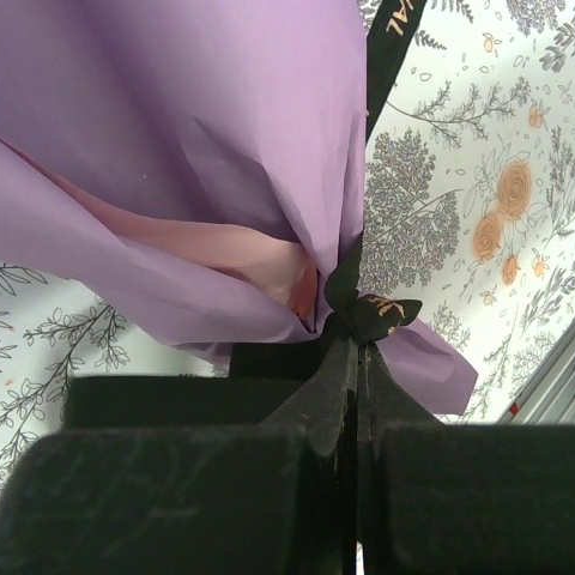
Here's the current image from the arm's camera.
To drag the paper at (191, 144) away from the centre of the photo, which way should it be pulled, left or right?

left

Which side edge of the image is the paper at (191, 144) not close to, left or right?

right

